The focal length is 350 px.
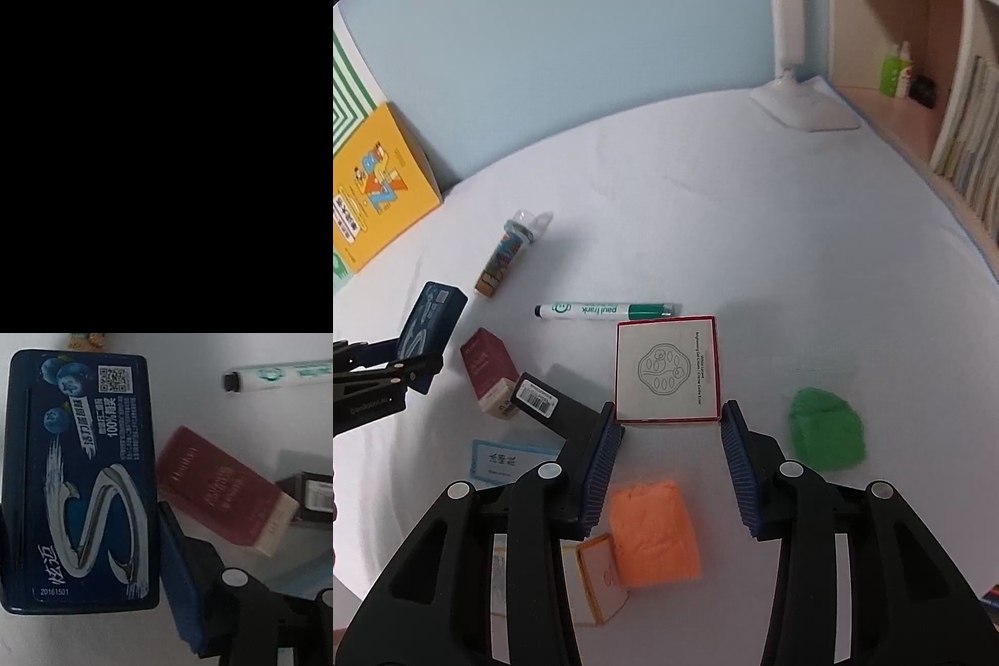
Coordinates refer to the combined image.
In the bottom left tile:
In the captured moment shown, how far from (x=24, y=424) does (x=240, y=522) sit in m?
0.096

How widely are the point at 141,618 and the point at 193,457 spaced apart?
0.258ft

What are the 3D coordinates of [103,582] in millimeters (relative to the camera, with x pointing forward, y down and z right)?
(102, 25, -18)

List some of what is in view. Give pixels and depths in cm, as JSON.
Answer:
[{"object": "dark blue rectangular chewing-gum box", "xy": [80, 483], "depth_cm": 10.4}]

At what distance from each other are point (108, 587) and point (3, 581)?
0.032 m

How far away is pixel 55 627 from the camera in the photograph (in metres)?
0.152

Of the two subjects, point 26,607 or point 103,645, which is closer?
point 26,607

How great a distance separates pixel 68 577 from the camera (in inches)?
3.90

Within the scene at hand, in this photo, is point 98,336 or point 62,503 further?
point 98,336

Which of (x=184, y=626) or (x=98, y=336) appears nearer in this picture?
(x=184, y=626)

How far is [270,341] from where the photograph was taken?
0.190 m

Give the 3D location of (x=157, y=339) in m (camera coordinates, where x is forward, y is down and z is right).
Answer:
(0.176, -0.087, -0.002)

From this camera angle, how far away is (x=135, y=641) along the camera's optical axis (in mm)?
159

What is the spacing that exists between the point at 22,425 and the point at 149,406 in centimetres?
4.3

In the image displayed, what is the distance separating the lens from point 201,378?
0.584ft

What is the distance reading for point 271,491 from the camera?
151 millimetres

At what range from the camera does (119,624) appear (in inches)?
6.22

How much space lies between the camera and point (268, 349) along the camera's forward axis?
0.189 metres
